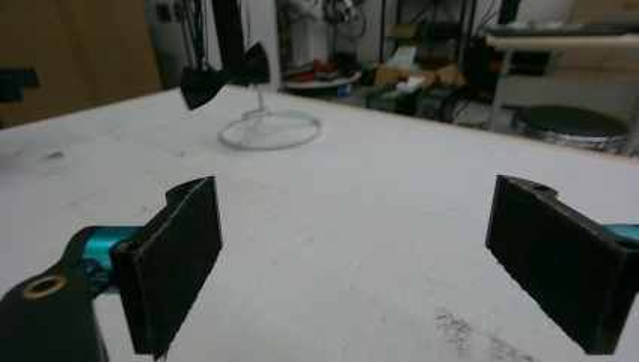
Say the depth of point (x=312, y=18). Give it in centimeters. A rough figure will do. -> 272
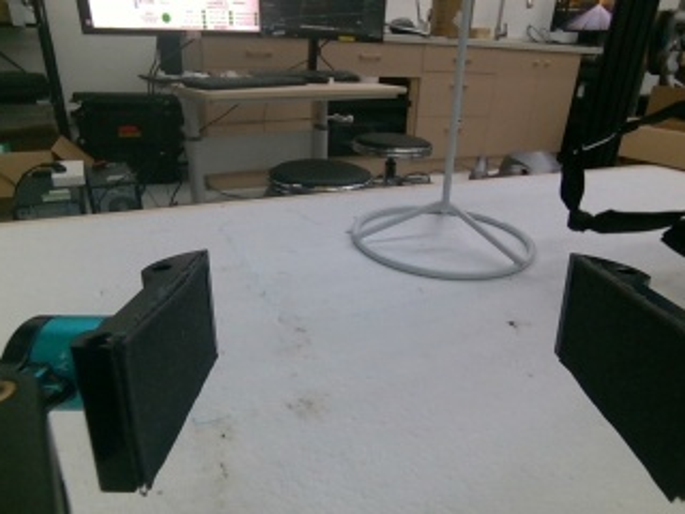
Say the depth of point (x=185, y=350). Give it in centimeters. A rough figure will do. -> 8
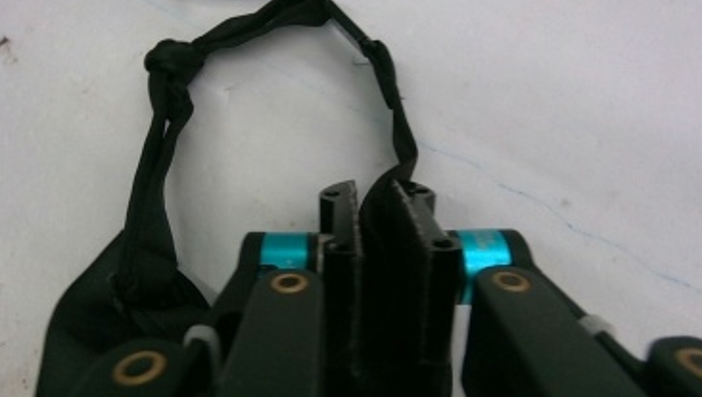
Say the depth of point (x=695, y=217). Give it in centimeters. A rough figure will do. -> 11
